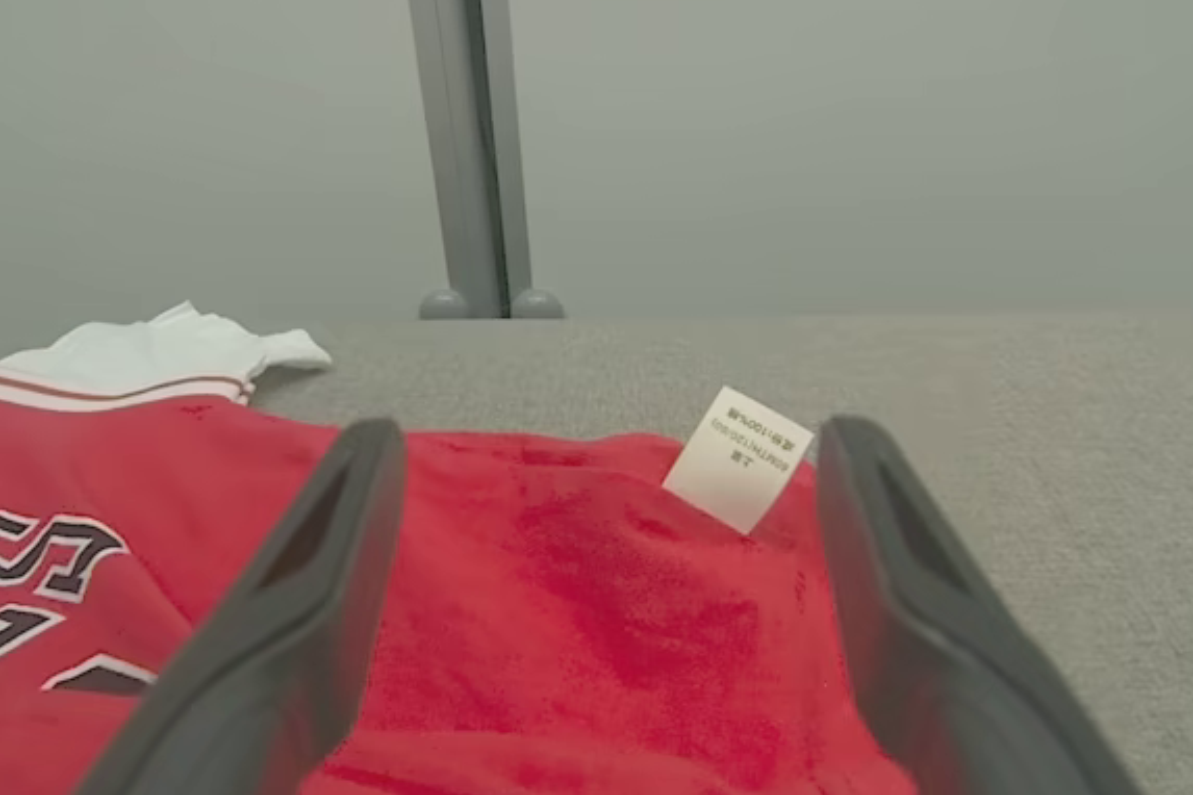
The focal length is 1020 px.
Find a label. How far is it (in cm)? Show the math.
Pixel: (733, 465)
Edges: (706, 512), (771, 408)
Span in the image = sqrt((771 - 706)^2 + (512 - 408)^2) = 123 px
Real span ≈ 3.0 cm
Depth = focal length * real span / span in the image = 1020 * 3.0 / 123 = 24.9 cm
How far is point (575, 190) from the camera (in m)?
0.736
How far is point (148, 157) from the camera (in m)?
0.755
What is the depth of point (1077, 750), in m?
0.069
